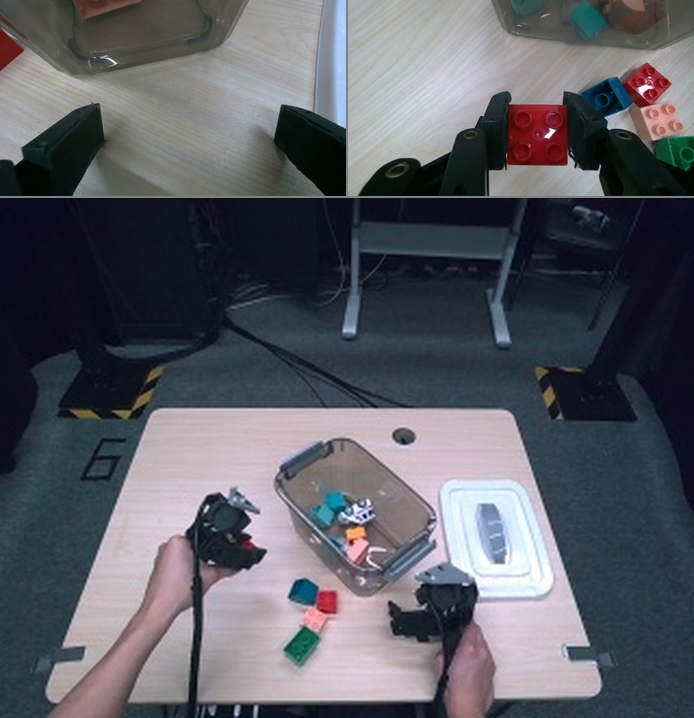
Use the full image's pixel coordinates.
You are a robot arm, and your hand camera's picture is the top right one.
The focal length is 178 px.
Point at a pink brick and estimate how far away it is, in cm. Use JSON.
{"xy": [656, 120], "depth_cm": 16.7}
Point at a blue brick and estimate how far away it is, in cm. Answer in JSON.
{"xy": [606, 97], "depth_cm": 17.6}
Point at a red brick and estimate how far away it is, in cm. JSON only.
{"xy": [535, 135], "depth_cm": 9.4}
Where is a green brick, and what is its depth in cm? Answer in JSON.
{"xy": [679, 152], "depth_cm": 15.8}
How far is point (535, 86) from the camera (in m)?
0.197
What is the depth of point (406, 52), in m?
0.210
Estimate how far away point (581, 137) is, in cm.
7.7
